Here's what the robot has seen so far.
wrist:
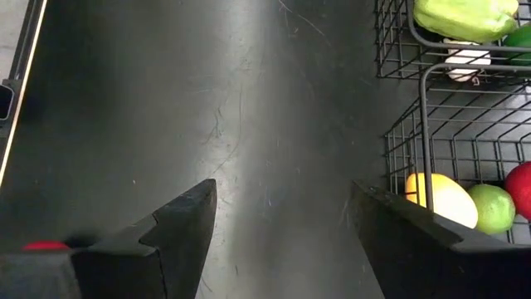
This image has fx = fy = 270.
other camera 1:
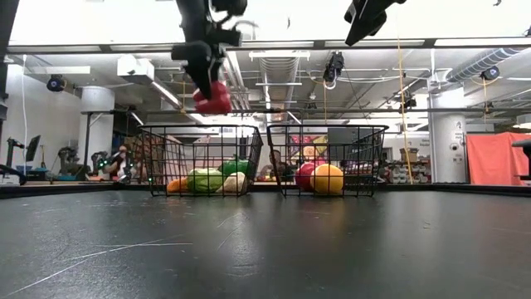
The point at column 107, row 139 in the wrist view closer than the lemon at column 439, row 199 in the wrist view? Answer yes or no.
no

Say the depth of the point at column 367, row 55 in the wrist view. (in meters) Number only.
0.375

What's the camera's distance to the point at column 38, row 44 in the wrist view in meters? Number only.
0.375

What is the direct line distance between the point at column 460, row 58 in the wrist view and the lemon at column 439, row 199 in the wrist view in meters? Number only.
0.181

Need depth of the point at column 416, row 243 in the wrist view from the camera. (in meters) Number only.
0.068

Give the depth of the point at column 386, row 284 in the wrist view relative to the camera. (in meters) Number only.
0.081

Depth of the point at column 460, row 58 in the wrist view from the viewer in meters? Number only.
0.329

